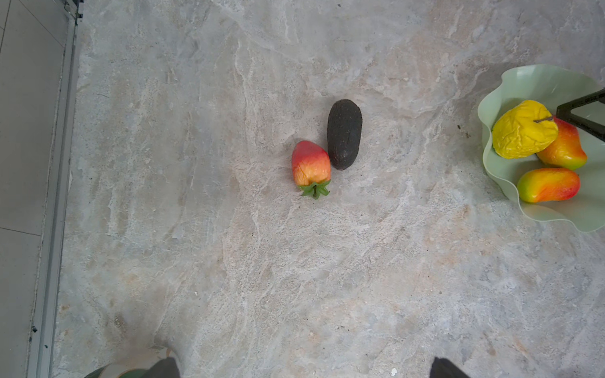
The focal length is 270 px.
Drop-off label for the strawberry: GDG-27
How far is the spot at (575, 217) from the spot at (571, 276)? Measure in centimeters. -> 8.1 centimeters
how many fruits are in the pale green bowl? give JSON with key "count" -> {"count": 3}
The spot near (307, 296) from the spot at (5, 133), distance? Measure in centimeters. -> 42.1 centimeters
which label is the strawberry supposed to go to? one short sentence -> The strawberry should go to GDG-27.
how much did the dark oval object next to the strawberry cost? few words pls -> Can't tell from the photo.
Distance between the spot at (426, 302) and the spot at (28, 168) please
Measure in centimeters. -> 55.3 centimeters
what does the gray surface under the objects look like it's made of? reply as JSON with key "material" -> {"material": "stone or stone-look tile"}
